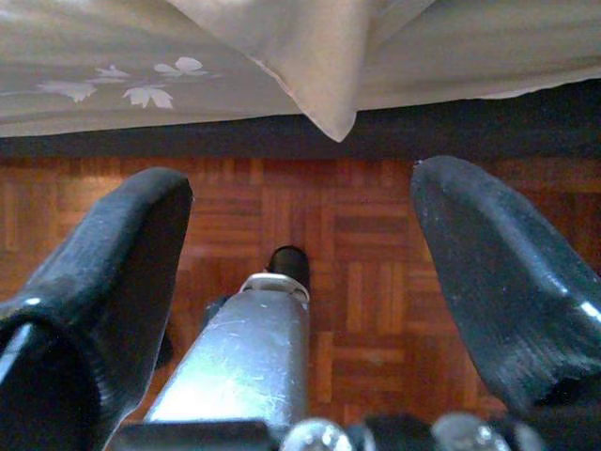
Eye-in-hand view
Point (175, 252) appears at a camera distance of 0.085m.
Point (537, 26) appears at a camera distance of 0.261m.
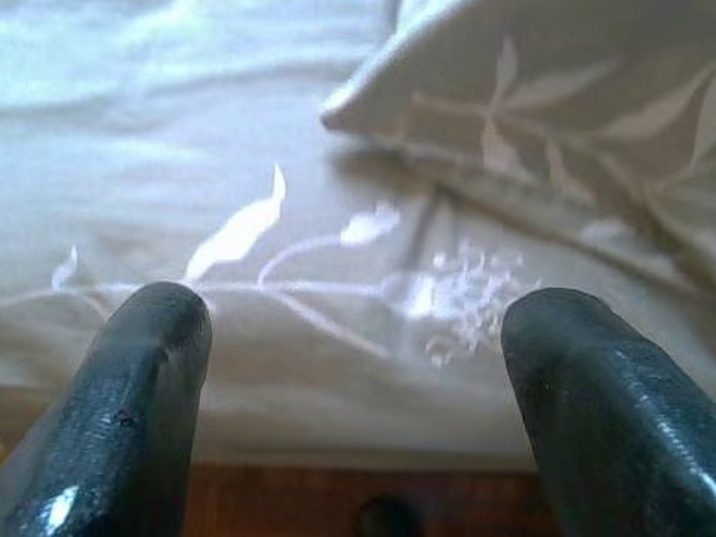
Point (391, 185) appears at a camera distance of 0.297m.
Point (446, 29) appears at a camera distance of 0.260m.
